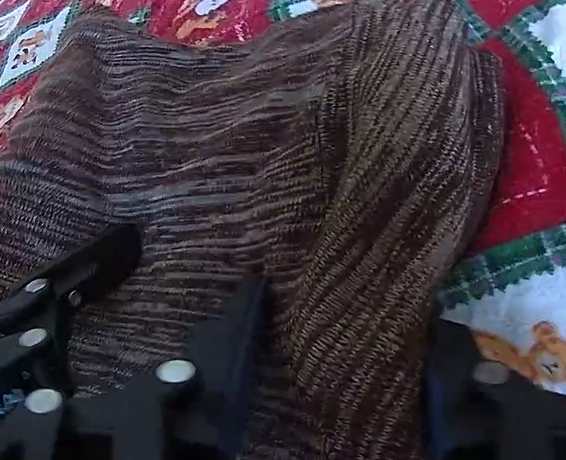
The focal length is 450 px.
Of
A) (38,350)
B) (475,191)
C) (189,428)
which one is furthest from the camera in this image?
(475,191)

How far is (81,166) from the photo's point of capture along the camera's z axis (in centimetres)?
15.8

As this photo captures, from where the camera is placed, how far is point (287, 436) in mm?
111

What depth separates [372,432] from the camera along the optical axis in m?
0.10

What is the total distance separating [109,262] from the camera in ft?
0.44

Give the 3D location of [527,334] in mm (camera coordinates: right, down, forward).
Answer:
(65, 30, 107)

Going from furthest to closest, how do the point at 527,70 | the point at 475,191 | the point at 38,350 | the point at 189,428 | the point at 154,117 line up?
the point at 154,117, the point at 527,70, the point at 475,191, the point at 38,350, the point at 189,428

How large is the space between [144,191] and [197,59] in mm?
62

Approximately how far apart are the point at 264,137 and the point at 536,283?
94mm

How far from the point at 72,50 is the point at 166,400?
0.18m

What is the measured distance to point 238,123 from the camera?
5.81 inches

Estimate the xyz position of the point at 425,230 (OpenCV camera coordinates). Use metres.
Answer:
(0.036, 0.001, 0.111)

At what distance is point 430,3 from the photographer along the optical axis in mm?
125

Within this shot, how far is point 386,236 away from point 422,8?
7.4cm

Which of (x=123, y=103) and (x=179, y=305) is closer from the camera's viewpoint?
(x=179, y=305)

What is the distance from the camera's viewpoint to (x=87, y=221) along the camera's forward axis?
152mm

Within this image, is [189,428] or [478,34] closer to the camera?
[189,428]

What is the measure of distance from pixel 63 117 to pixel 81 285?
7.6 centimetres

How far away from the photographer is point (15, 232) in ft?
0.47

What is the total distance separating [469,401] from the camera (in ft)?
0.24

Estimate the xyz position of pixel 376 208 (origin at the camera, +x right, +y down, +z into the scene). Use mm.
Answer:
(24, -5, 114)

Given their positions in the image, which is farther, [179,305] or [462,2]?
[462,2]

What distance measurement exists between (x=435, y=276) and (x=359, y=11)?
0.09m
